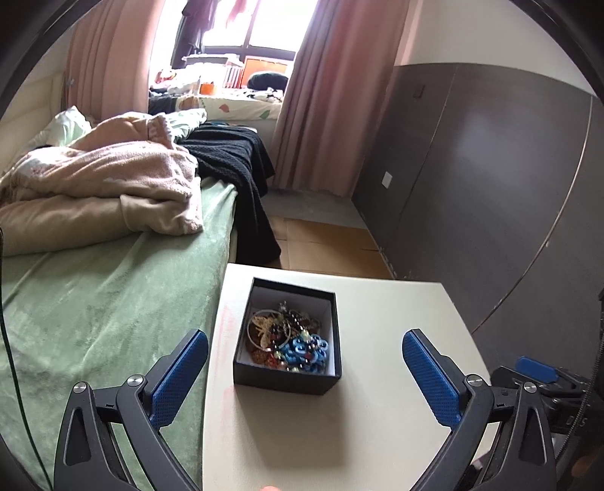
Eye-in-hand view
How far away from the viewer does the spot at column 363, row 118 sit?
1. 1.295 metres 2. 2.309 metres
1

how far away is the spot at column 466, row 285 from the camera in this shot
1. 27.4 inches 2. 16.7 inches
1

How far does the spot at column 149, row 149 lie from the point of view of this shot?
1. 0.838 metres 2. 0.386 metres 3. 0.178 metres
2

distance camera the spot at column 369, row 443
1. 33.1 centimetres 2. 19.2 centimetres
2

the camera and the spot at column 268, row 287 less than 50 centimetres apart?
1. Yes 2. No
1

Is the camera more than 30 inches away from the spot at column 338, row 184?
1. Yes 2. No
1

